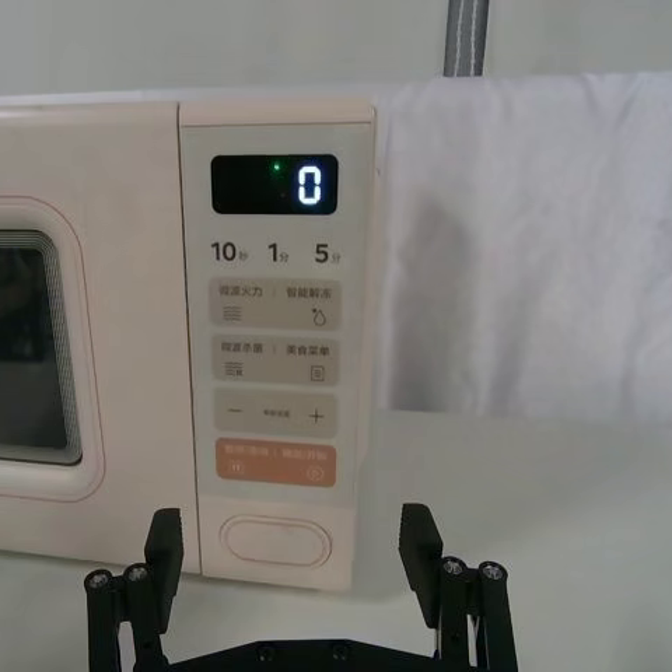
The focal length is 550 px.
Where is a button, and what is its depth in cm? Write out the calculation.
Location: (291, 542)
Edges: (219, 536), (331, 545)
Apparent span = √((331 − 219)² + (545 − 536)²) = 112 px
True span ≈ 5.8 cm
Depth = focal length × true span ÷ apparent span = 550 × 5.8 ÷ 112 = 28.5 cm
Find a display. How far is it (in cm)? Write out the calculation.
Location: (252, 182)
Edges: (212, 184), (336, 184)
Apparent span = 336 − 212 = 124 px
True span ≈ 5.2 cm
Depth = focal length × true span ÷ apparent span = 550 × 5.2 ÷ 124 = 23.1 cm
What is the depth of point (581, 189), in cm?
50.4
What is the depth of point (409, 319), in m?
0.577
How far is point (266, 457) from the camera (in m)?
0.268
